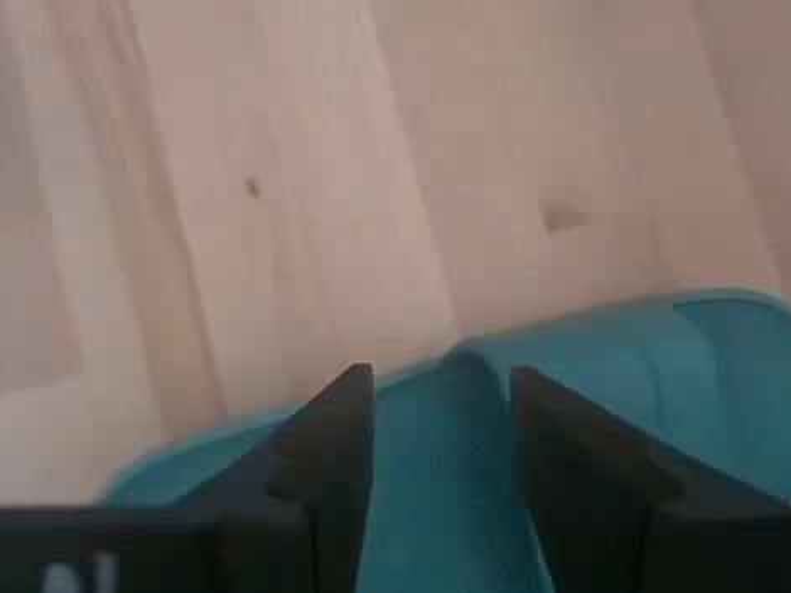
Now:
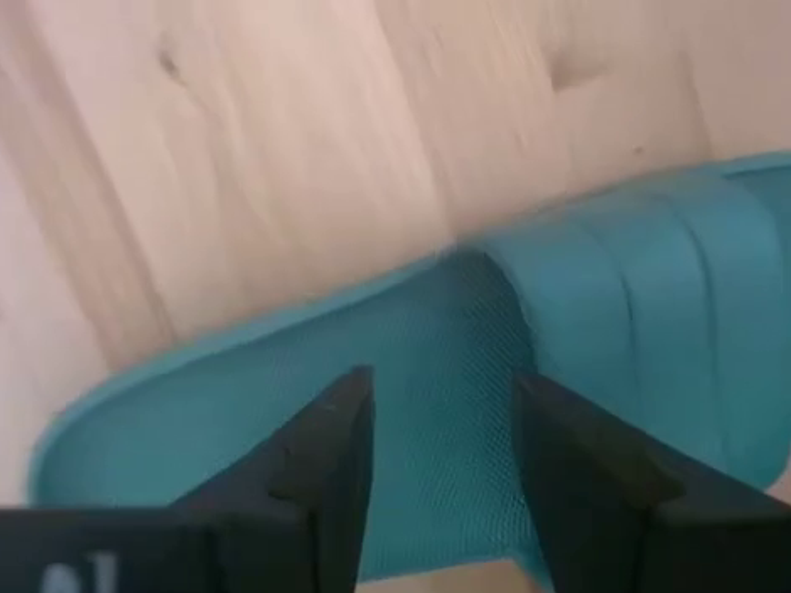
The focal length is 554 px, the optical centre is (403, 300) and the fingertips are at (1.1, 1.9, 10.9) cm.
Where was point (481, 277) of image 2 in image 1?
[477, 383]
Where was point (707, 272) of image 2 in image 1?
[656, 382]
